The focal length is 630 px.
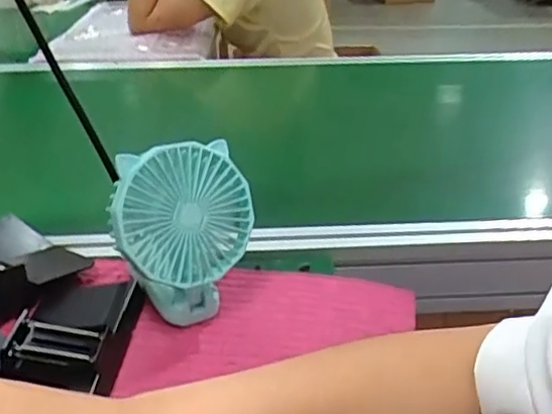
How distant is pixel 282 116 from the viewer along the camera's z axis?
4.042 ft

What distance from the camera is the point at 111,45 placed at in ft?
3.96

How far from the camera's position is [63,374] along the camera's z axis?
40.1 cm

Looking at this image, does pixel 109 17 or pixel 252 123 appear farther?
pixel 109 17

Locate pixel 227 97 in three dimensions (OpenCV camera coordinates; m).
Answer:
(-0.090, -0.204, 1.174)

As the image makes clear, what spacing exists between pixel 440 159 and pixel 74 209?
2.646 ft

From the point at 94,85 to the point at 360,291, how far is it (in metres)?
0.86

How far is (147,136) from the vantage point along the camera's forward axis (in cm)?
131.4

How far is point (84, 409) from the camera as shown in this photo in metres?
0.26

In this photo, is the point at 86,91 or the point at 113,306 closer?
the point at 113,306

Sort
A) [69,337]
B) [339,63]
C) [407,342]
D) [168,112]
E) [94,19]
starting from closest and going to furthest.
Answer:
[407,342] < [69,337] < [339,63] < [168,112] < [94,19]

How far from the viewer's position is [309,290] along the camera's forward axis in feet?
1.64

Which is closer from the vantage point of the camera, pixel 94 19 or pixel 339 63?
pixel 339 63

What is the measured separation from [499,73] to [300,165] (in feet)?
1.48

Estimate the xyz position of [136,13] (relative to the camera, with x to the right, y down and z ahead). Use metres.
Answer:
(-0.275, -0.383, 1.255)

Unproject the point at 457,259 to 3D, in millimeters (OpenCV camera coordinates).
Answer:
(170, 49, 582)

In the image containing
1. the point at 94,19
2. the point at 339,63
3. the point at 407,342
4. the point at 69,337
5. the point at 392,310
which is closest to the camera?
the point at 407,342

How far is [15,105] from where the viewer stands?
1.13 m

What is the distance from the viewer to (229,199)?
1.520 feet

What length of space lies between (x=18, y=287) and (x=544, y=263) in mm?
460

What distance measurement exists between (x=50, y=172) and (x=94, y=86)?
19.8 centimetres

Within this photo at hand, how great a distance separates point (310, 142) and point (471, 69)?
0.37 meters

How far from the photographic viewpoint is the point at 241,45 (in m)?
1.45
